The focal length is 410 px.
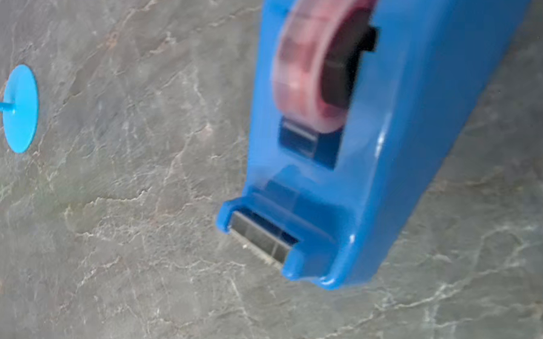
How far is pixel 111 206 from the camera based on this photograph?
9.99 inches

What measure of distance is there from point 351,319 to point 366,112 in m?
0.081

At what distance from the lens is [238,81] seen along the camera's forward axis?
20.2 centimetres

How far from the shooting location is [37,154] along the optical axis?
0.312 meters

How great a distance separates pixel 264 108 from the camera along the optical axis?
0.150 m

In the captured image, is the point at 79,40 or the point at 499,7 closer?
the point at 499,7

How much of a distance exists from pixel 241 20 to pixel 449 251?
126 millimetres

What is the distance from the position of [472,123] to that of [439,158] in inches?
0.54

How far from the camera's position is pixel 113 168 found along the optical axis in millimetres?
252

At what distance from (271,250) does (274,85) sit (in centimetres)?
4.9

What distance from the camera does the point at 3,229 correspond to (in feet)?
1.152

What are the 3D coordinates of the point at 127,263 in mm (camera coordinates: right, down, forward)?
(-90, 55, 242)

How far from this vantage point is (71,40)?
11.26 inches

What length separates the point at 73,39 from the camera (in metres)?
0.284

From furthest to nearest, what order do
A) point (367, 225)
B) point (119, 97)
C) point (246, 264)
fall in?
point (119, 97) > point (246, 264) > point (367, 225)

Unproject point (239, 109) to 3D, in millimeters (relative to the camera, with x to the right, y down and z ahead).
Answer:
(-17, -26, 201)

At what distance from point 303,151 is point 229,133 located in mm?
68

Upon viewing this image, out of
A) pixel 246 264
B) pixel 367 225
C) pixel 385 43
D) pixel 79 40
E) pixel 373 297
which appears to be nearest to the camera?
pixel 385 43

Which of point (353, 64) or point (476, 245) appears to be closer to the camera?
point (353, 64)

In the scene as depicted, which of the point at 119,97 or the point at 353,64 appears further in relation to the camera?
the point at 119,97

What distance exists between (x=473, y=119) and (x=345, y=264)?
5.7 cm

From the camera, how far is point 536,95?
0.145 meters

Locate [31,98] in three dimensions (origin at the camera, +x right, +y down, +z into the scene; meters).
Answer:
(-0.206, -0.060, 0.318)
